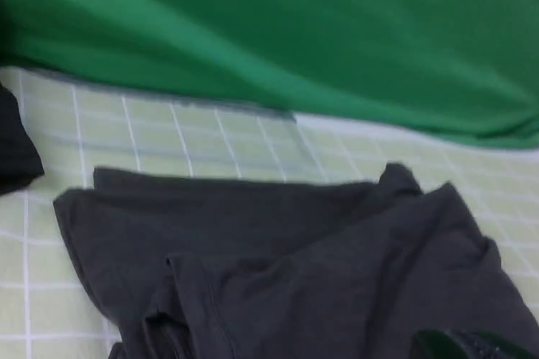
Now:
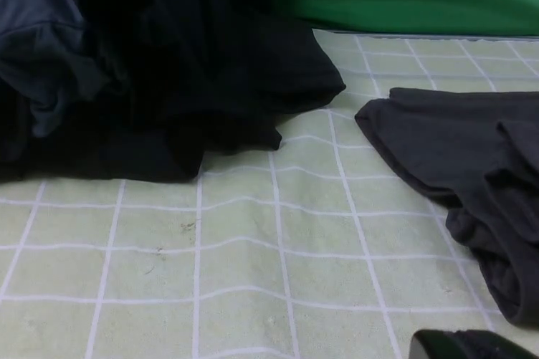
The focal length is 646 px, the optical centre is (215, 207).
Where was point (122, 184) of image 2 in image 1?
out of view
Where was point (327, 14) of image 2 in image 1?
[48, 57]
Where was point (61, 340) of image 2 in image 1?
out of view
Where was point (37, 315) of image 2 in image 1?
out of view
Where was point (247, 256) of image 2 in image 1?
out of view
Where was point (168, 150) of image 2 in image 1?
out of view
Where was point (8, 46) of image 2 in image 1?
out of view
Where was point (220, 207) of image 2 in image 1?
out of view
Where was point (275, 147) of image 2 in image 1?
out of view
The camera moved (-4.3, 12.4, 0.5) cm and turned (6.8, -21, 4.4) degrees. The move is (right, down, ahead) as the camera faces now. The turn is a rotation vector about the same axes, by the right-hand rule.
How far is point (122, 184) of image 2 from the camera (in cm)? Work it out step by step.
Same point in image 1: out of view, so can't triangulate
Depth by eye: about 40.6 cm
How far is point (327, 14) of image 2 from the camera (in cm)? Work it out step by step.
Same point in image 1: (48, 57)
Lens distortion: small
With the camera's turn undone = (48, 57) rotated by (-6.8, 21, -4.4) degrees = (282, 143)
Parallax in y = 143 - 14 = 129 px
Pixels from centre = 143 - 207 = -64 px
Depth = (focal length * move down - pixels from centre * move ahead) / parallax = (646 * 12.4 - (-64) * 0.5) / 129 = (8010.4 - (-32)) / 129 = 8042.4 / 129 = 62.3 cm
